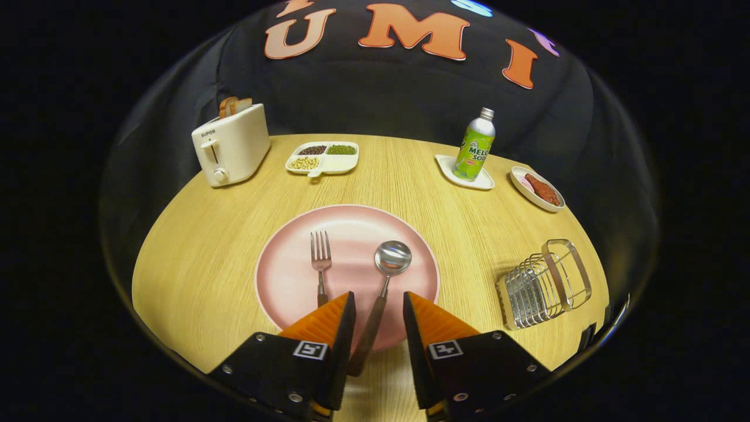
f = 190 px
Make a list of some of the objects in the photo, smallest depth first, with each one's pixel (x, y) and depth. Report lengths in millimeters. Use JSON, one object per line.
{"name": "pink plate", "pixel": [286, 281], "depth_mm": 178}
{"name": "metal fork", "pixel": [321, 257], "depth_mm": 207}
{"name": "green soda bottle", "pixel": [479, 135], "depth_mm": 291}
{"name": "white divided dish", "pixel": [327, 164], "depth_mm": 350}
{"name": "white divided dish", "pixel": [483, 181], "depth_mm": 383}
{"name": "white divided dish", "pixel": [518, 174], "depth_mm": 428}

